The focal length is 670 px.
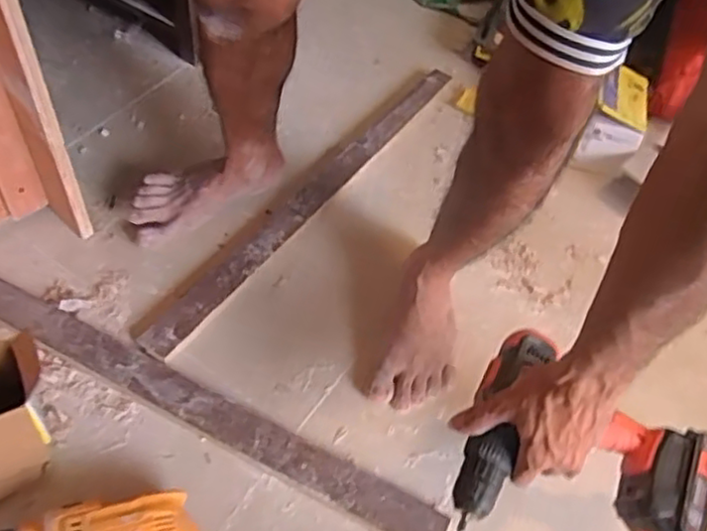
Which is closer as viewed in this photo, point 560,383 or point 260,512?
point 560,383

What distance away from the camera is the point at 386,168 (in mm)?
1116

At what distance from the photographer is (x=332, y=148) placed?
1135mm

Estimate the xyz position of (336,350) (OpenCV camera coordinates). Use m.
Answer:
(-0.023, 0.114, 0.908)

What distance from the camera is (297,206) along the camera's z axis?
1026 mm

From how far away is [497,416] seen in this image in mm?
615

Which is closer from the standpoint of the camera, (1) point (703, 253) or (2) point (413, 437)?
(1) point (703, 253)

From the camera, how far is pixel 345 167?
1.085 m

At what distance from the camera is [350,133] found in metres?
1.148

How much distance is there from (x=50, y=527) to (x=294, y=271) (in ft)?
1.502

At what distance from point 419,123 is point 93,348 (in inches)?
26.06

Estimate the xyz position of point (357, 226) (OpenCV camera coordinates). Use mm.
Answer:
(6, -61, 1059)

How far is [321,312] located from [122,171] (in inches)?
16.65

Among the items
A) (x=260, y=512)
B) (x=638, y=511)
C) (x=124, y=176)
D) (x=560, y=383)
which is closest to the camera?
(x=560, y=383)

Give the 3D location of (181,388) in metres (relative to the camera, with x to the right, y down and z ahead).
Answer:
(-0.212, 0.151, 0.827)

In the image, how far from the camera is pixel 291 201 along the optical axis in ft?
3.383

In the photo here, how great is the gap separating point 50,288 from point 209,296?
0.225 m

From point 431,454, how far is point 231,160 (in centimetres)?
45.9

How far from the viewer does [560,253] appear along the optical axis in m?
1.039

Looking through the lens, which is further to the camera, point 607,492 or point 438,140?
point 438,140

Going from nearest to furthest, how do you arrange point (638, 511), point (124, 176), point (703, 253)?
point (703, 253), point (638, 511), point (124, 176)

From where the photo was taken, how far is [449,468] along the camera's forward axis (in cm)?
82.3

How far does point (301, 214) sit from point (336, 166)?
0.413ft
